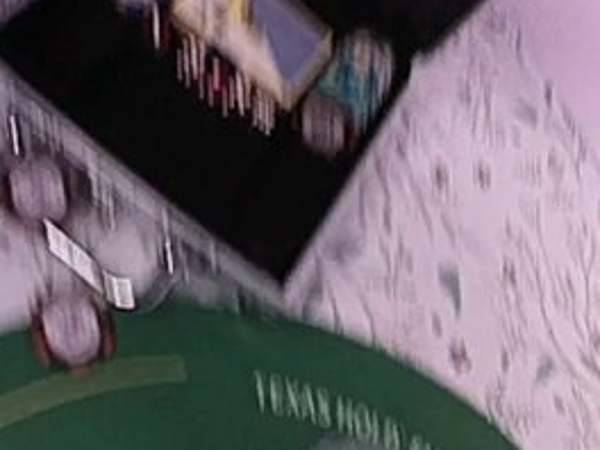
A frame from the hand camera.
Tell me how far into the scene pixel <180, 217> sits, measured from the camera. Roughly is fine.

0.36 m

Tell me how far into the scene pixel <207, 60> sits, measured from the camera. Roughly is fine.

0.41 m

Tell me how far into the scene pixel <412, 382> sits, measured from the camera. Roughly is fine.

0.41 m

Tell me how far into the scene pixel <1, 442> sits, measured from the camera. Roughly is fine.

0.30 m

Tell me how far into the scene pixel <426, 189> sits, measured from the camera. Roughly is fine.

0.48 m

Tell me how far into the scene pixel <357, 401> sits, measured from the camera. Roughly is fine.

0.39 m

